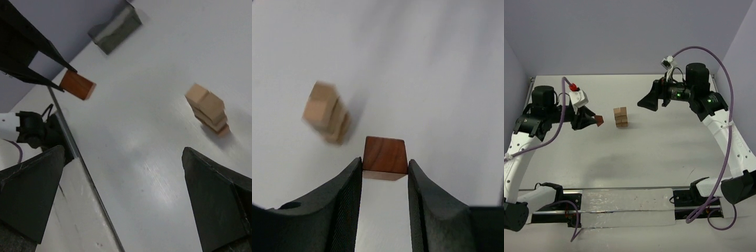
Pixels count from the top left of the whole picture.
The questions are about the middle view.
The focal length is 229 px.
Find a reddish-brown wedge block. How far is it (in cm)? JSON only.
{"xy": [385, 154], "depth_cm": 15.6}
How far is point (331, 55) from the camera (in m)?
0.510
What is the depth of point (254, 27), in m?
0.530
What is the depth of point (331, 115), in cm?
35.3
